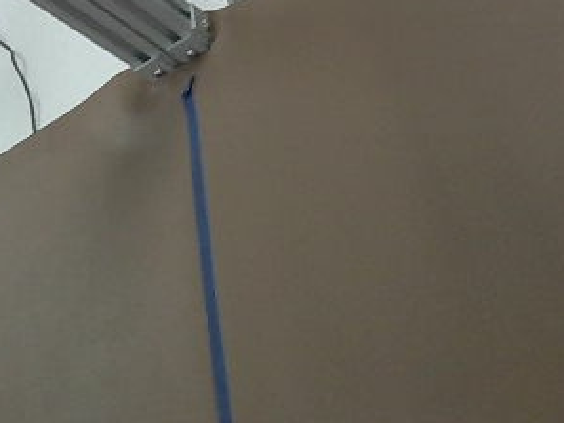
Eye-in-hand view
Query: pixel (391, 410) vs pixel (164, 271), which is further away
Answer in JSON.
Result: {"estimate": "pixel (164, 271)"}
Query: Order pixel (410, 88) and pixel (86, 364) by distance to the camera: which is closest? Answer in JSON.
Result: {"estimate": "pixel (410, 88)"}
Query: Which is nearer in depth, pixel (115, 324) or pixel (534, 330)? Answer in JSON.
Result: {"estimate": "pixel (534, 330)"}
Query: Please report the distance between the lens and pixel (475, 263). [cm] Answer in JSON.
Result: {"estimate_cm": 47.4}
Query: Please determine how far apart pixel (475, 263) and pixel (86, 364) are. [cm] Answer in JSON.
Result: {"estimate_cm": 30.3}
